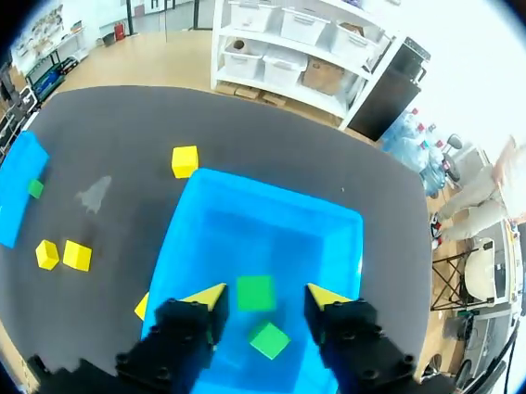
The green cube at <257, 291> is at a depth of 17cm.
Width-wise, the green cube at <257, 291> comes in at 3cm.
